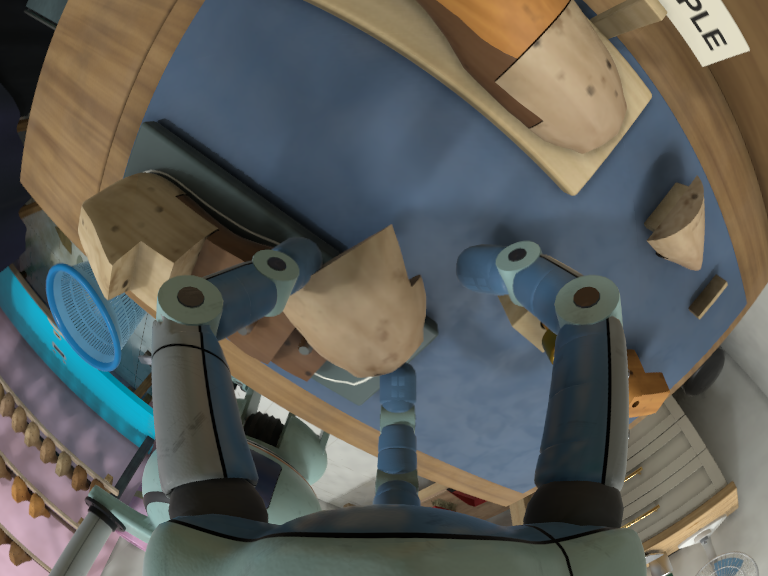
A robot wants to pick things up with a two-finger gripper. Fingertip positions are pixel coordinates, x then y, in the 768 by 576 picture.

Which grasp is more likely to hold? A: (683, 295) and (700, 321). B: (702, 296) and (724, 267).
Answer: A

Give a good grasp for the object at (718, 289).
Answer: [[680, 323], [727, 268]]

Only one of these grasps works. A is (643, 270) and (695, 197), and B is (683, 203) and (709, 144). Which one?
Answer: A

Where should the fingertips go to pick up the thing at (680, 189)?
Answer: [[664, 274], [702, 164]]

